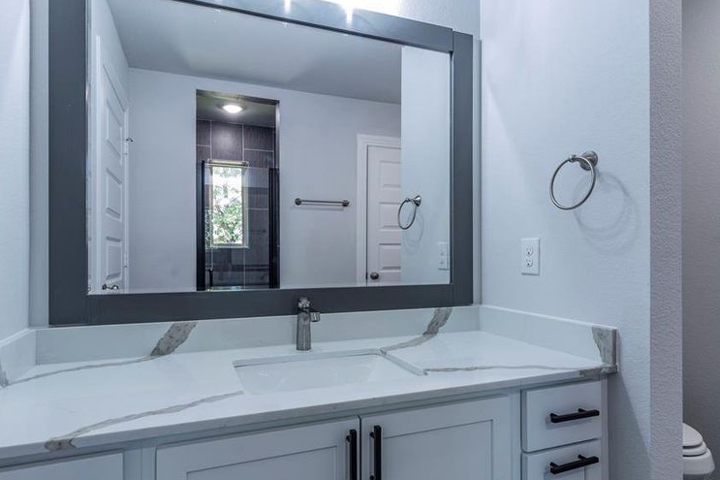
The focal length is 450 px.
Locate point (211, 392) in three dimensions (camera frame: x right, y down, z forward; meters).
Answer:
(-0.31, 0.32, 0.93)

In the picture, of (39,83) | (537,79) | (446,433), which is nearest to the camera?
(446,433)

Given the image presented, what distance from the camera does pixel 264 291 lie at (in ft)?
4.59

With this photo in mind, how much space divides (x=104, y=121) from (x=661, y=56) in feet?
4.80

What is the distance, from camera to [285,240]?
1.46 metres

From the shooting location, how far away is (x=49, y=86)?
119 centimetres

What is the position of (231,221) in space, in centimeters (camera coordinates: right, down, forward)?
(-40, -6, 139)

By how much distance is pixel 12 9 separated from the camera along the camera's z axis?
1067 mm

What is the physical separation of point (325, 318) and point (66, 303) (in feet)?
2.40

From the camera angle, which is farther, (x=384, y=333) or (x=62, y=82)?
(x=384, y=333)

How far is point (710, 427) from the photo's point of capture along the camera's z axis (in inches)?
75.7

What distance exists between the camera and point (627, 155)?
3.75ft

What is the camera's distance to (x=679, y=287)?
1.11 meters

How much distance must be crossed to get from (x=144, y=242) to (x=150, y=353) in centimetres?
32

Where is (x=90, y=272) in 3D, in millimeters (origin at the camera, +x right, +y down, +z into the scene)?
(-740, 89, 1215)

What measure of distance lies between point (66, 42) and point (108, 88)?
5.5 inches

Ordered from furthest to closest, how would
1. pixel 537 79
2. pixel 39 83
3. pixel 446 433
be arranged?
1. pixel 537 79
2. pixel 39 83
3. pixel 446 433

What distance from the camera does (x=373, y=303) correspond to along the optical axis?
1541 mm

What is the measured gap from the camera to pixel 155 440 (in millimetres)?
769

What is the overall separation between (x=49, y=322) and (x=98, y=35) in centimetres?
80

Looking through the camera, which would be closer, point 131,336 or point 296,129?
point 131,336

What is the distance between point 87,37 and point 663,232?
62.2 inches

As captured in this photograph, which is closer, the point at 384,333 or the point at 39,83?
the point at 39,83
